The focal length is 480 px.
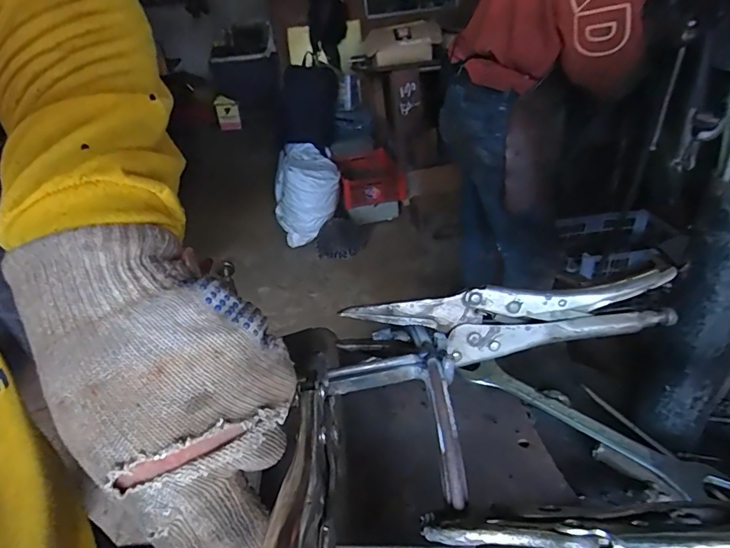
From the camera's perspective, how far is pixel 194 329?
19.0 centimetres

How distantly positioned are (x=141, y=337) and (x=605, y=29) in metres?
1.06

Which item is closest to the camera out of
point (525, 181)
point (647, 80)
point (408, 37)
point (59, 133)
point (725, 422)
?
point (59, 133)

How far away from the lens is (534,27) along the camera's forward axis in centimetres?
104.7

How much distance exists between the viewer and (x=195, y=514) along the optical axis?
0.18m

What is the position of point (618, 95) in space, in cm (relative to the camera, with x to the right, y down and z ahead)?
(53.7, -37.8, 103.6)

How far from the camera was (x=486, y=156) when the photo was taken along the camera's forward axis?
122.7 centimetres

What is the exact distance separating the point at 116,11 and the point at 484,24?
3.654 feet

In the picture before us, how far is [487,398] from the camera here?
0.41 metres

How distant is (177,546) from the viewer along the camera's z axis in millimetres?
192

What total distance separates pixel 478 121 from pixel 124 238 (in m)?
1.13

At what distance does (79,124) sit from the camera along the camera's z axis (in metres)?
0.22

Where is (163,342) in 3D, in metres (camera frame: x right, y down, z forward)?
(-0.079, 0.027, 0.185)

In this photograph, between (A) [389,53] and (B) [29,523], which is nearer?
(B) [29,523]

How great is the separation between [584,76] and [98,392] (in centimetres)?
113.8

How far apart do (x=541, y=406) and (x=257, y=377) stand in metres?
0.28

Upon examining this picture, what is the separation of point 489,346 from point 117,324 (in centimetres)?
21.3

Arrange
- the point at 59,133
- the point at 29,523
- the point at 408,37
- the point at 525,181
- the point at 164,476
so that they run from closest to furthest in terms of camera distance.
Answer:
the point at 164,476, the point at 59,133, the point at 29,523, the point at 525,181, the point at 408,37

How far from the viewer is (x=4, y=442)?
0.23 m

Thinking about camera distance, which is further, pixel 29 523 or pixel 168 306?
pixel 29 523

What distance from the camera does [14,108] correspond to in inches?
9.11

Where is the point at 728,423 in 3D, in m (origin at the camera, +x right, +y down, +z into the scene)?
(0.311, 0.129, 0.410)

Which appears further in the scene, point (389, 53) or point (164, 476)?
point (389, 53)
